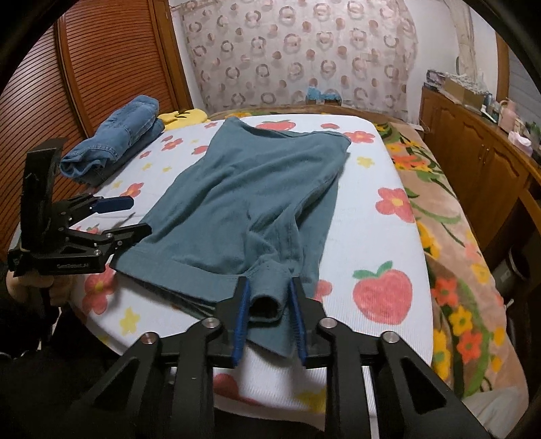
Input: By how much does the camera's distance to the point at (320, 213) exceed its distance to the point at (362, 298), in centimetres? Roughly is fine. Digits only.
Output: 6
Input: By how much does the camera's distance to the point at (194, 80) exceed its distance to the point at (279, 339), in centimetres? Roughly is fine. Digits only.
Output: 173
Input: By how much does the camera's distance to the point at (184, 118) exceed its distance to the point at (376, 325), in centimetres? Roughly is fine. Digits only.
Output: 87
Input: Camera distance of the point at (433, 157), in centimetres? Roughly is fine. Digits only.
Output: 75
